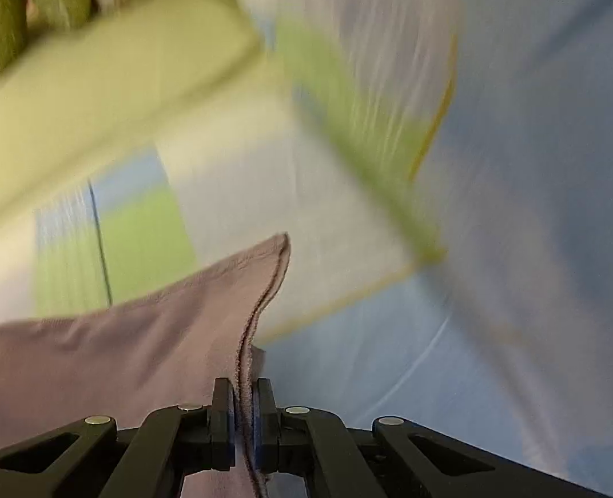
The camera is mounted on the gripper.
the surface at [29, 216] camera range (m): 0.32
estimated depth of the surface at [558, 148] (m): 0.14
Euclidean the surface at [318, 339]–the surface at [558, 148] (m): 0.17
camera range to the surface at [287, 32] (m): 0.30
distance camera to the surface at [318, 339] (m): 0.25
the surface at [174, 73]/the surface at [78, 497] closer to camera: surface at [78, 497]
